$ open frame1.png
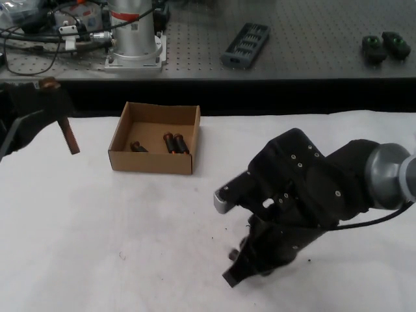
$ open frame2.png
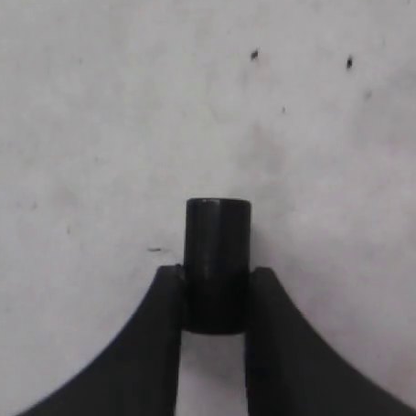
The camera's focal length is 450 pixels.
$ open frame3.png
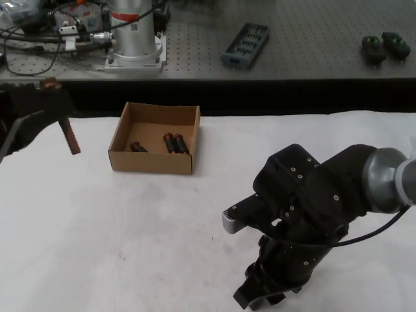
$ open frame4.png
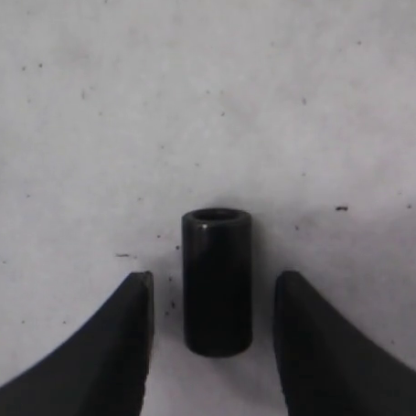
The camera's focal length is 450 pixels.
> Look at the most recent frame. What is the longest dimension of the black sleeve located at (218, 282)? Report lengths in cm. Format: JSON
{"result_cm": 3.7}
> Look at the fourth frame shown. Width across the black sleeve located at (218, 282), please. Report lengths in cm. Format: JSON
{"result_cm": 1.7}
